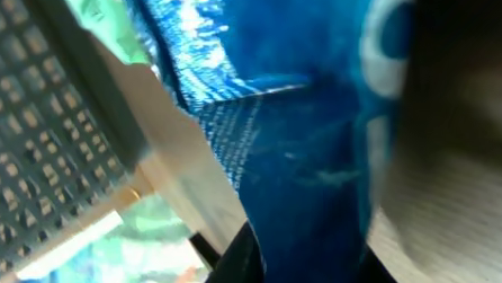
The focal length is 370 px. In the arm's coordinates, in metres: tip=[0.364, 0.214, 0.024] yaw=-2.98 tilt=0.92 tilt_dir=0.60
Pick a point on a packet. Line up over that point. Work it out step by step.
Packet: at (289, 114)
Going straight down, the gripper lands at: (377, 174)
Gap right in the picture ≈ -0.007 m
Gap up in the picture ≈ 0.040 m
Picture right, in the arm's axes = (cos(yaw), sin(yaw)) = (cos(-2.98), sin(-2.98)) = (-0.987, -0.161)
Picture up, in the arm's axes = (-sin(yaw), cos(yaw)) = (0.161, -0.987)
Move = gap right * picture right + gap up * picture up = -0.007 * (-0.987, -0.161) + 0.040 * (0.161, -0.987) = (0.013, -0.038) m
New position = tip + move = (0.364, 0.214) + (0.013, -0.038) = (0.377, 0.176) m
Length of the move = sqrt(0.013^2 + (-0.038)^2) = 0.040 m
Lined up to begin with (within 0.02 m)? 0.040 >= 0.02, so no
